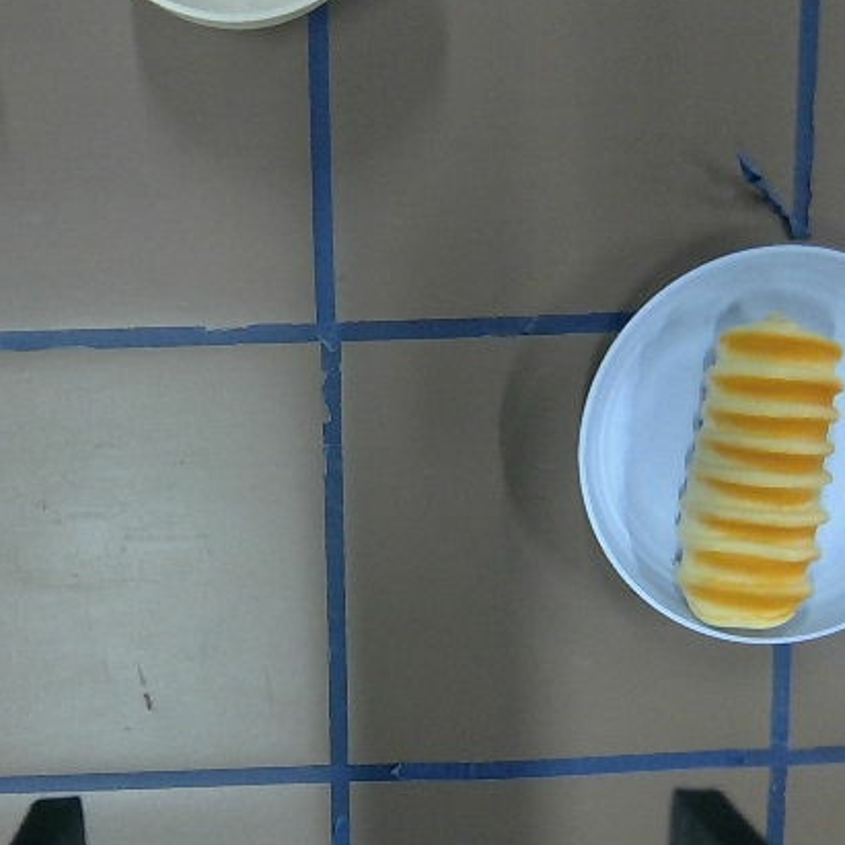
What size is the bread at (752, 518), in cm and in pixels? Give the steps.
Physical size: about 15.2 cm
Edges: (730, 626), (793, 320)
Apparent size = sqrt((793 - 730)^2 + (626 - 320)^2) = 312 px
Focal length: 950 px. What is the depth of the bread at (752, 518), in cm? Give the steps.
Depth = focal length * physical size / apparent size = 950 * 15.2 / 312 = 46.3 cm
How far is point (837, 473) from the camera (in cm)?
50.3
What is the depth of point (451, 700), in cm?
51.8
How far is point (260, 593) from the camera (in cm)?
50.8
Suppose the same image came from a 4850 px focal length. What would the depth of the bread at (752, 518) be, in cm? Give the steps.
Depth = focal length * physical size / apparent size = 4850 * 15.2 / 312 = 236.3 cm
